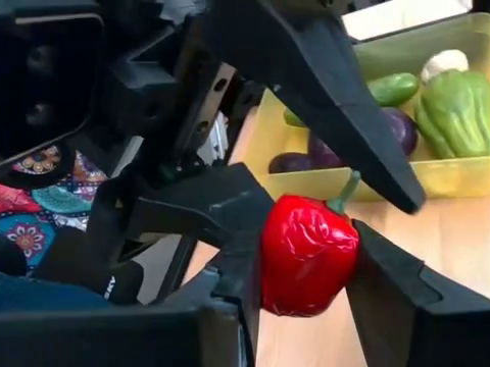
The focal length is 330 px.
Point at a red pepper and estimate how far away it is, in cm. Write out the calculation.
Pixel: (307, 245)
Edges: (310, 198), (310, 316)
Size in the image = 316 - 198 = 118 px
Physical size: about 3.2 cm
Distance from the camera = focal length * physical size / size in the image = 330 * 3.2 / 118 = 8.9 cm
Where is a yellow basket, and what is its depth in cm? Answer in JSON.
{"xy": [459, 175], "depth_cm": 27.3}
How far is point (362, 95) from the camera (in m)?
0.10
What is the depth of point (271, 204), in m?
0.14
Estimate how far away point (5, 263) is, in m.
0.66
